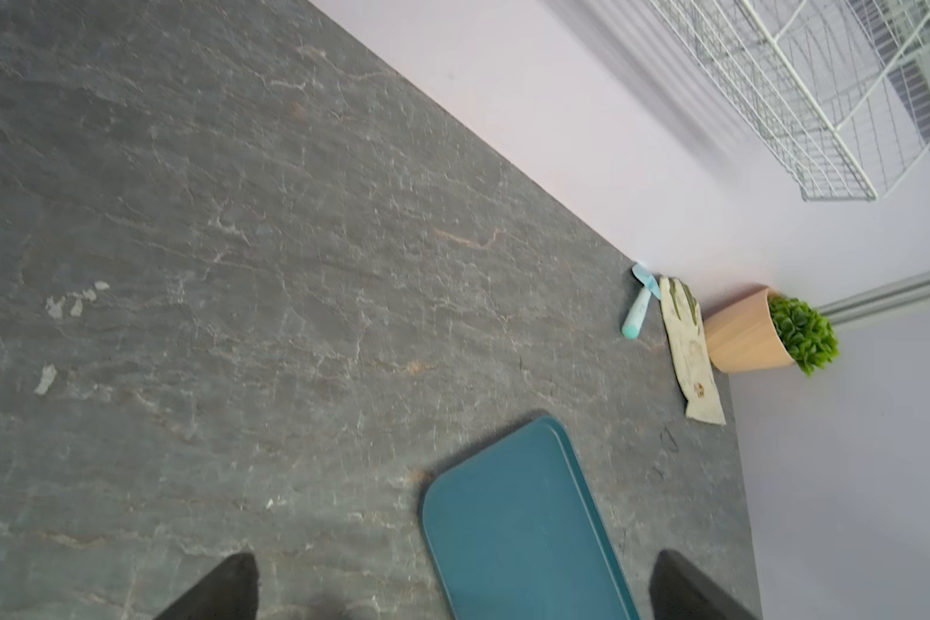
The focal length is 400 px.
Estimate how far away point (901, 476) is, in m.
0.59
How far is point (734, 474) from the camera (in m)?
0.69
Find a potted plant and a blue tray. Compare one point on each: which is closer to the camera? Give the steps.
Potted plant: at (768, 331), depth ~ 66.5 cm
Blue tray: at (531, 578), depth ~ 40.1 cm
Comparison: 40.1 < 66.5
Answer: blue tray
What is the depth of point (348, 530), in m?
0.32
